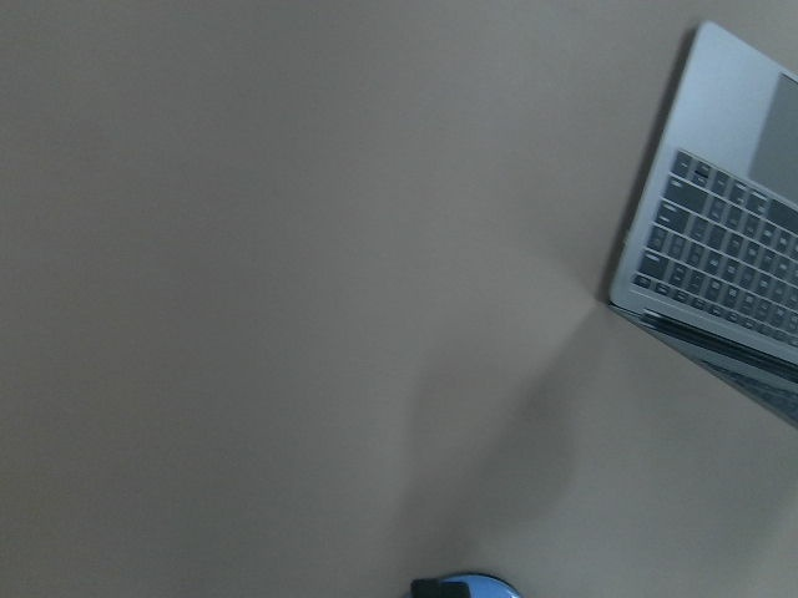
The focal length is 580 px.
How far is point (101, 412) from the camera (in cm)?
31.1
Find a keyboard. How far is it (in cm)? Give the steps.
Position in the image: (721, 248)
Edge pixels: (712, 316), (758, 189)
Size in pixels = √((758 − 712)² + (316 − 189)²) = 135 px
Actual size ≈ 10.2 cm
Depth = focal length × actual size / size in pixels = 580 × 10.2 / 135 = 43.8 cm
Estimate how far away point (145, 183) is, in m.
0.304
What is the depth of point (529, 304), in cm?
39.3
